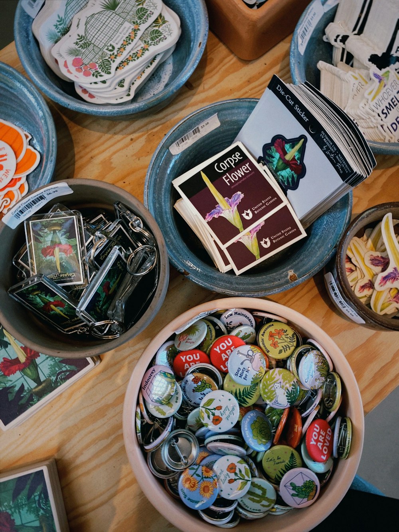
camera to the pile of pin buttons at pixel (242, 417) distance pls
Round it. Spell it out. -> Forty-seven centimetres
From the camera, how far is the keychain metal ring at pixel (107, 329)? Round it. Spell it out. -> Forty-five centimetres
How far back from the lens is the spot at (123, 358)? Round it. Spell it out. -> Fifty-one centimetres
